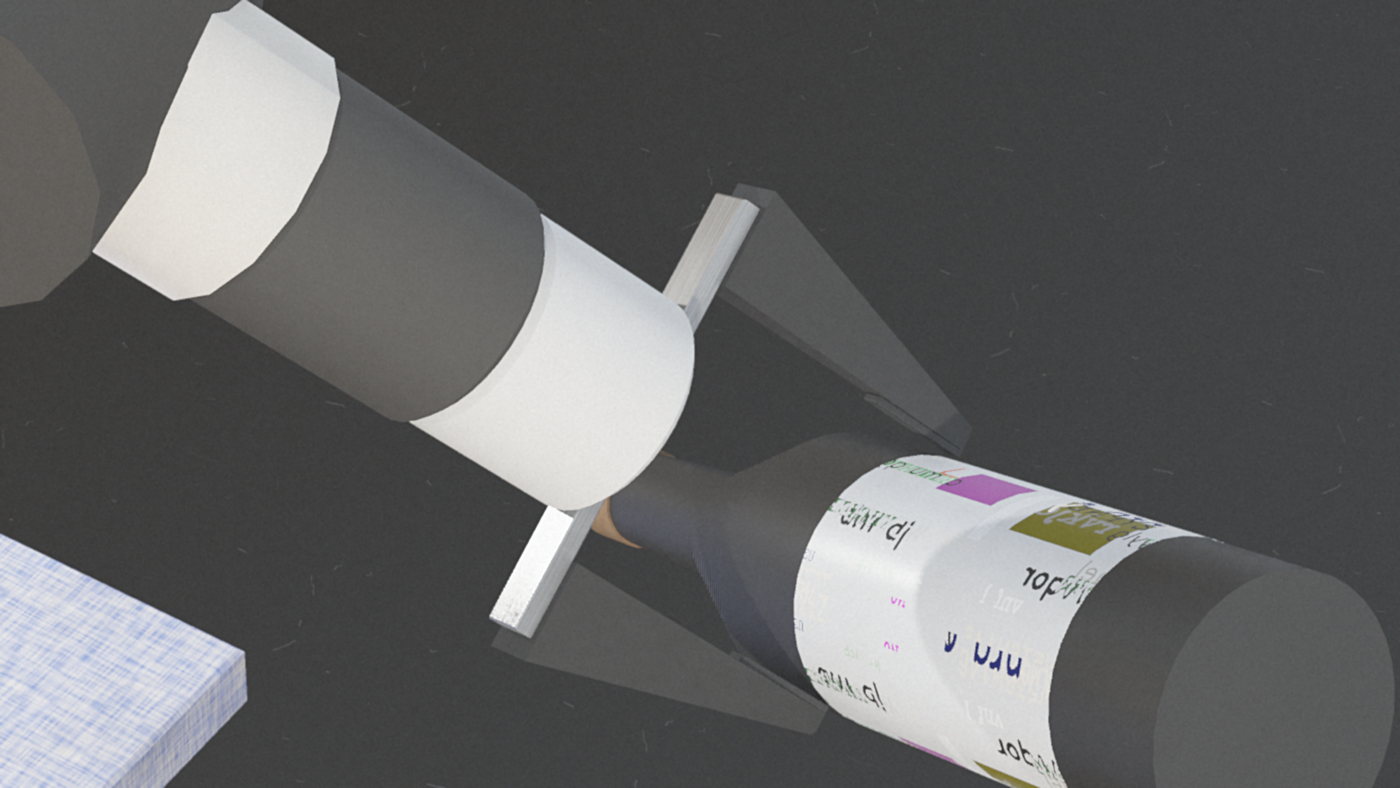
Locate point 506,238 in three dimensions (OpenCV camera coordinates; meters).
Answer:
(-0.047, -0.037, 0.919)

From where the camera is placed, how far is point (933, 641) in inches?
38.07

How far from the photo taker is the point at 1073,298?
2791 millimetres

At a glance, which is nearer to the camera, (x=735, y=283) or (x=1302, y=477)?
(x=735, y=283)

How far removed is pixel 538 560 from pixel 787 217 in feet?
0.36

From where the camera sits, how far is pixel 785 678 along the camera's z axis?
3.417 feet

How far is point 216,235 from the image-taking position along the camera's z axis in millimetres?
877

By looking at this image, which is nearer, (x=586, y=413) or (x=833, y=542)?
(x=586, y=413)

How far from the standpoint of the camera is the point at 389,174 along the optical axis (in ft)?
2.94

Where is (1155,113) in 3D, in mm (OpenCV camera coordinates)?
(353, -217, 2959)

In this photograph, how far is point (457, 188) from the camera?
91.3 cm

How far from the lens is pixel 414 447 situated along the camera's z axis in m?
2.64

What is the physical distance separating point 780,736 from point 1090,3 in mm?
849

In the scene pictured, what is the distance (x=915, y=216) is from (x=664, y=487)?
5.739 feet

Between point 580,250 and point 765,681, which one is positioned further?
point 765,681

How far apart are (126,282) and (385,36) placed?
348 millimetres

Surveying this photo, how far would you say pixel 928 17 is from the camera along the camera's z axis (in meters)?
3.04
